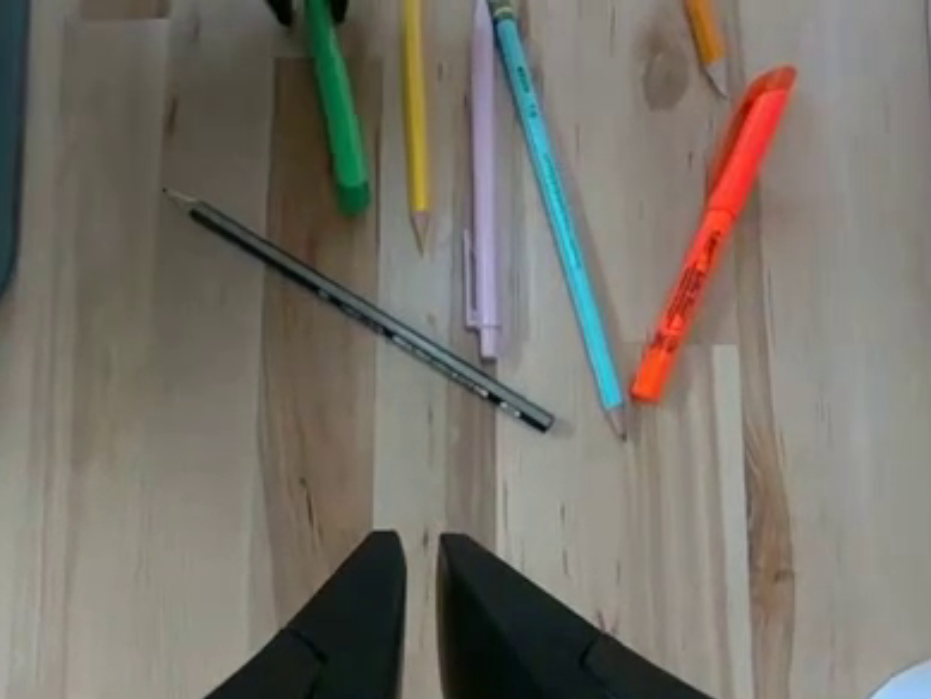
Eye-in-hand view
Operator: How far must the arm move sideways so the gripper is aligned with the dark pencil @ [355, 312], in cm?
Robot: 1.3 to the left
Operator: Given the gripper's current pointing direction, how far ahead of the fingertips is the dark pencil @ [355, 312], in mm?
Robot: 192
